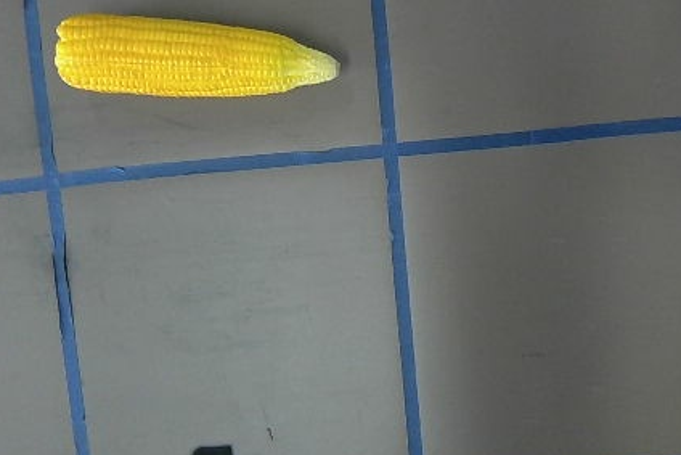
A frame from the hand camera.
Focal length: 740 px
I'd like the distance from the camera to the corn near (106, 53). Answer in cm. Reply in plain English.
Seen from the camera, the corn near (106, 53) lies at a depth of 46.8 centimetres.
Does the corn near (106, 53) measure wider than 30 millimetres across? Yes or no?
Yes
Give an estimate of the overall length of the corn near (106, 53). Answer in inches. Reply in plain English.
The object referred to as the corn near (106, 53) is roughly 7.0 inches long.
